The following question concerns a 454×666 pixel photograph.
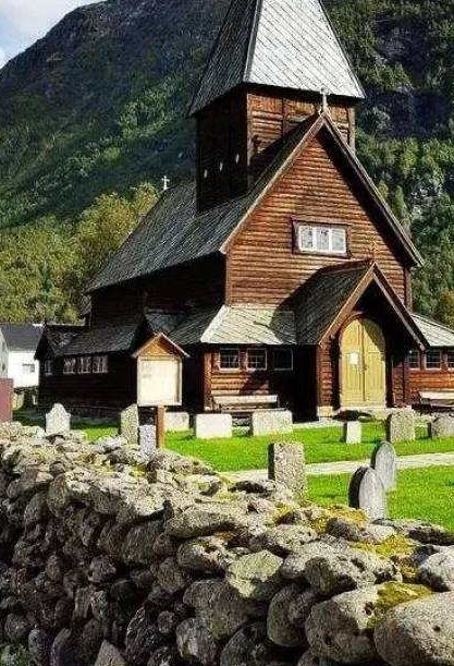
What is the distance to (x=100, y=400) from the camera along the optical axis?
39.4 meters

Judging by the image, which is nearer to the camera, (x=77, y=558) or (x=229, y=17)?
(x=77, y=558)

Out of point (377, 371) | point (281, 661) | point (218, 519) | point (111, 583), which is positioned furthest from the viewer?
point (377, 371)

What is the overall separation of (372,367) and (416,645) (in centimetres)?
2965

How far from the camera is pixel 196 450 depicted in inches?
819

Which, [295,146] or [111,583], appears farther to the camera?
[295,146]

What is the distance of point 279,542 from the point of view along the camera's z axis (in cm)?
505

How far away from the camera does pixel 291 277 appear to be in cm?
3429

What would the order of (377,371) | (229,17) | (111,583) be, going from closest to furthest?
1. (111,583)
2. (377,371)
3. (229,17)

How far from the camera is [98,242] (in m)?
70.6

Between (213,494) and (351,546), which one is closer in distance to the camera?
(351,546)

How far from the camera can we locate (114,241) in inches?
2752

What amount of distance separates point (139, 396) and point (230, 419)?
564cm

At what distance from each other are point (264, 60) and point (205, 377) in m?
14.2

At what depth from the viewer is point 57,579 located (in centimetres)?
795

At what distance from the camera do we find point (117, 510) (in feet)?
22.2

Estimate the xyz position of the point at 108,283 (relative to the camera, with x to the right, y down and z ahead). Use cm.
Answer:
(-600, -249, 4393)

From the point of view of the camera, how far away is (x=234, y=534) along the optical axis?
5.57m

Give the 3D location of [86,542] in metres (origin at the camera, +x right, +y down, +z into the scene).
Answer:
(-1.15, 1.71, 7.23)

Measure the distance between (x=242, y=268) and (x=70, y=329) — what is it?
18.6 metres

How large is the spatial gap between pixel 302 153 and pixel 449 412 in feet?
39.1

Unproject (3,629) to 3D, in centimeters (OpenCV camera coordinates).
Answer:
(-233, 309, 927)

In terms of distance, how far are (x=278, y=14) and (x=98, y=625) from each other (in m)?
34.8
